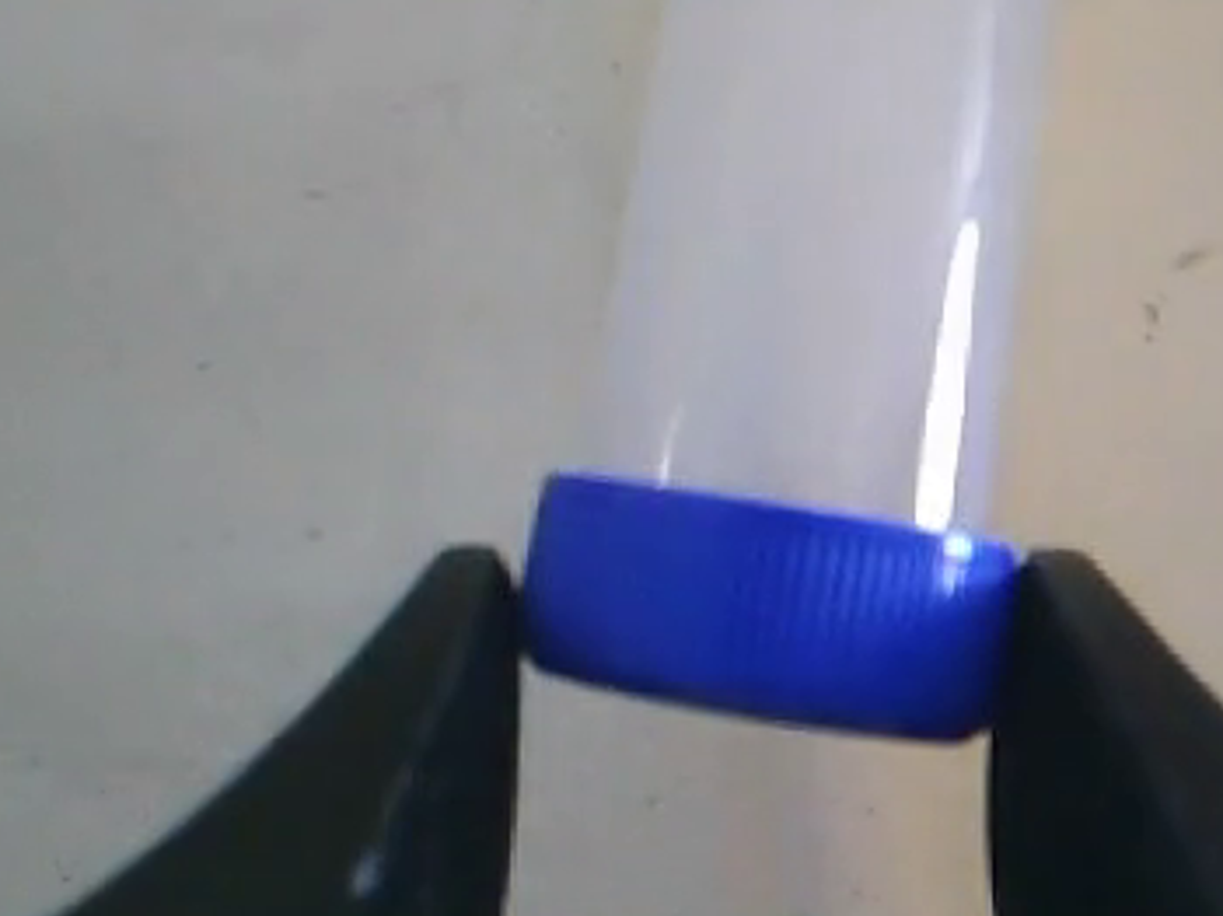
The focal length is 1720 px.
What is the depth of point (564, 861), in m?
0.227
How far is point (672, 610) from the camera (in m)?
0.107
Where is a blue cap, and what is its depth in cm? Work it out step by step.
Position in the image: (655, 589)
Endpoints: (525, 573), (1001, 647)
Size in the image = sqrt((1001 - 525)**2 + (647 - 573)**2) = 482 px
Actual size ~ 3.1 cm
Distance from the camera = focal length * actual size / size in the image = 1720 * 3.1 / 482 = 11.1 cm
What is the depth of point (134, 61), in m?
0.209
